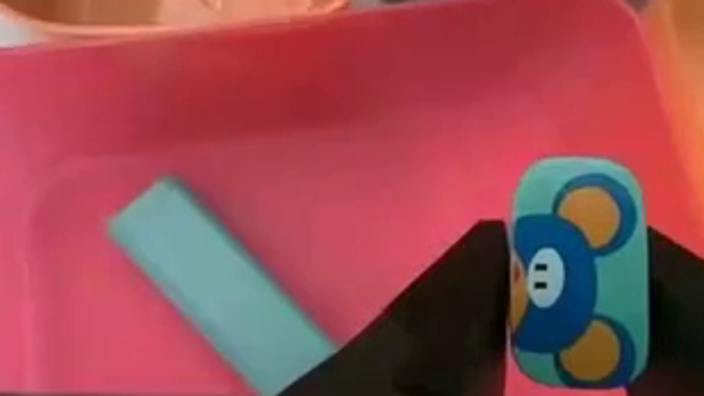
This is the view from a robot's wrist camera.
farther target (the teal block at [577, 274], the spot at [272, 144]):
The spot at [272, 144]
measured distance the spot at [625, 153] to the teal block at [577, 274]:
0.141 meters
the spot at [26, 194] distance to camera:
0.233 meters
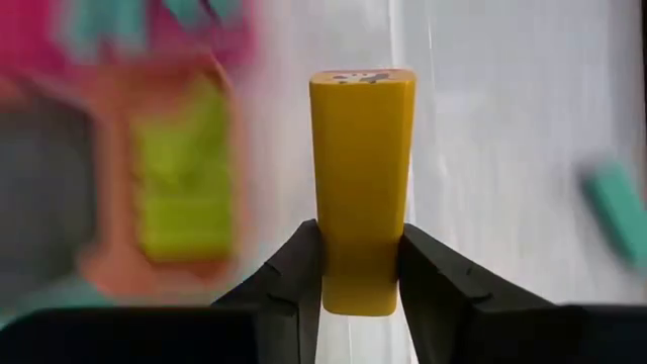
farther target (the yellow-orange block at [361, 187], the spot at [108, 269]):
The spot at [108, 269]
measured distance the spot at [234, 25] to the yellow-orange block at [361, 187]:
0.227 meters
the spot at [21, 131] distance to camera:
0.275 meters
